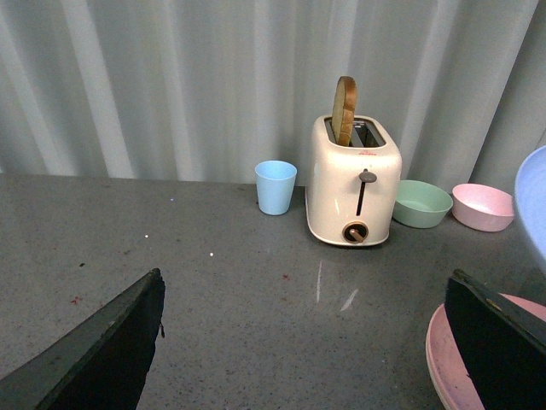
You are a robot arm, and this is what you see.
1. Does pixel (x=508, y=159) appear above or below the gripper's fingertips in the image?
above
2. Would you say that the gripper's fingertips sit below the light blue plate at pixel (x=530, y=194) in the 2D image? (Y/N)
Y
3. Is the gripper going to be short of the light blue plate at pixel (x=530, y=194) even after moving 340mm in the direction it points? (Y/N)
N
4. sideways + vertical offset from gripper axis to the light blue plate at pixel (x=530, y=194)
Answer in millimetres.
right by 216mm, then down by 65mm
